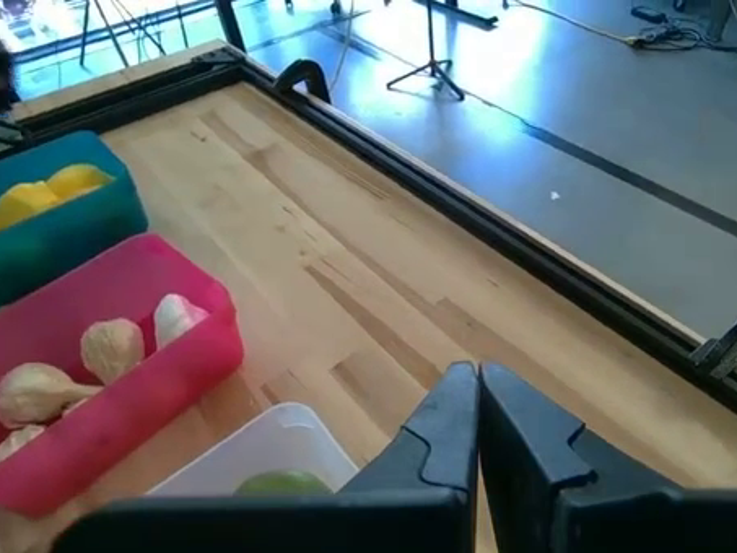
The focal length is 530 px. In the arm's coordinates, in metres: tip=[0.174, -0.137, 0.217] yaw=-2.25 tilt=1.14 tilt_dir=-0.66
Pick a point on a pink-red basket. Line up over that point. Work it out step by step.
Pink-red basket: at (67, 383)
Going straight down, the gripper lands: below the image
Error right in the image ≈ -0.281 m
Error up in the image ≈ 0.151 m
Image right, in the arm's axes = (cos(yaw), sin(yaw)) = (cos(-2.25), sin(-2.25)) = (-0.628, -0.778)
Image up, in the arm's axes = (-sin(yaw), cos(yaw)) = (0.778, -0.628)
Move = error right × image right + error up × image up = -0.281 × (-0.628, -0.778) + 0.151 × (0.778, -0.628) = (0.294, 0.124) m
Goal = tip + move = (0.174, -0.137) + (0.294, 0.124) = (0.468, -0.013) m
Distance to move = √(0.294² + 0.124²) = 0.319 m
Lined up before the move (within 0.02 m)? 0.319 ≥ 0.02, so no
